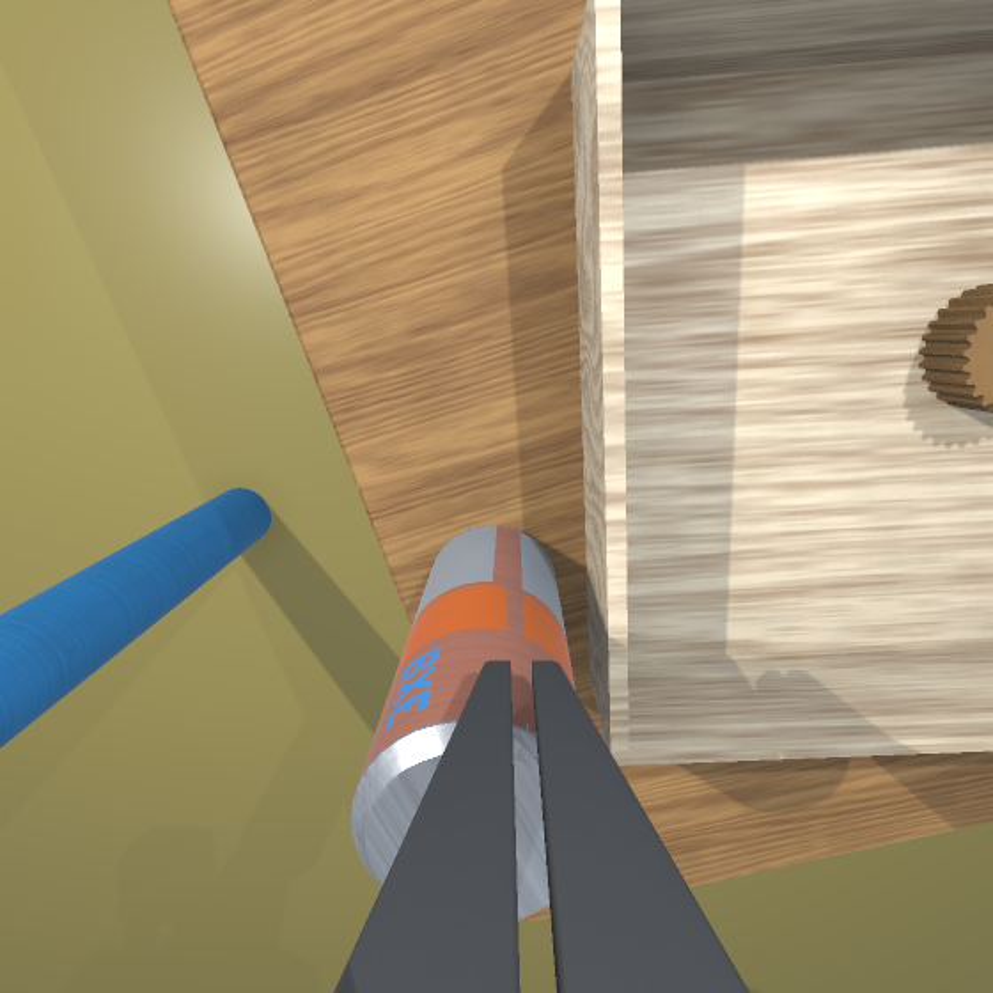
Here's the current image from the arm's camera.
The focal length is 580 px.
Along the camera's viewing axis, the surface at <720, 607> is 24.7 cm out.
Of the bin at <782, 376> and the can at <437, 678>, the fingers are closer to the can.
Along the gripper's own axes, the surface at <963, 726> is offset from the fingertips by 15.7 cm to the right, 6.5 cm down and 6.4 cm forward.
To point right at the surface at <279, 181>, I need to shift 8.5 cm to the left and 11.8 cm up.
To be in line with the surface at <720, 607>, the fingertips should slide 8.9 cm to the right.
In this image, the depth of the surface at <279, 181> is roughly 21.0 cm.
